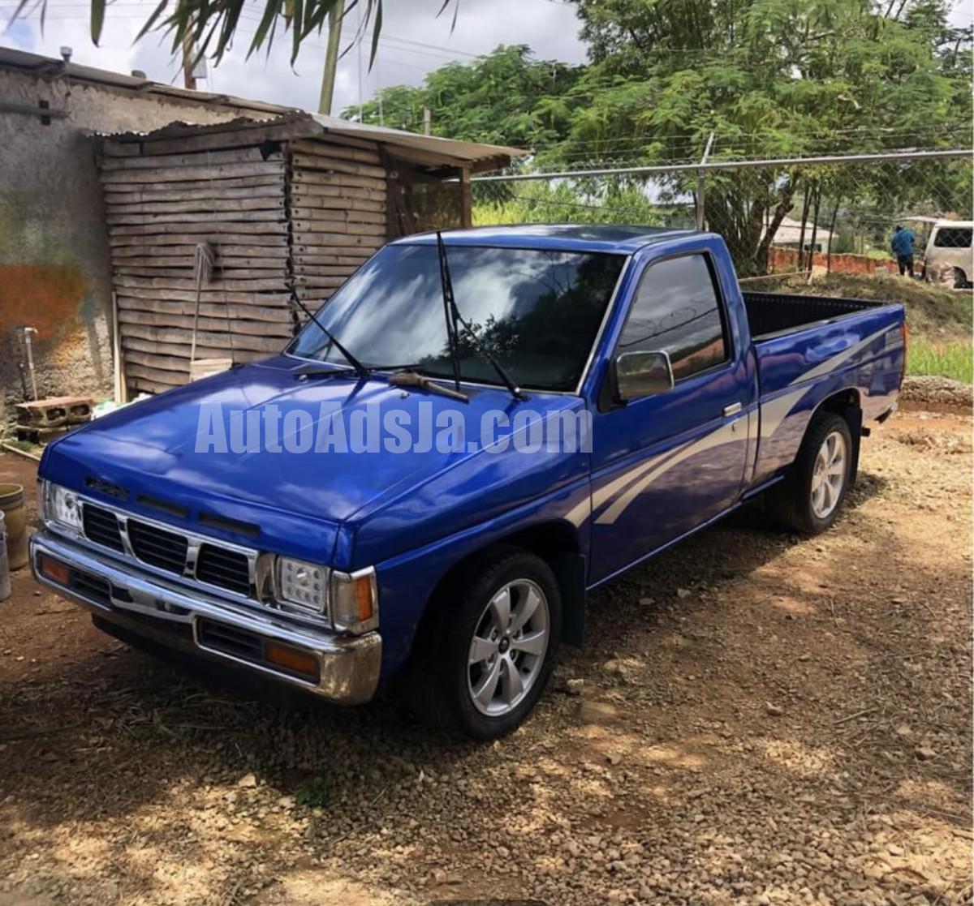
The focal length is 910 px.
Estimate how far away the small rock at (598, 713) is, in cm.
378.1
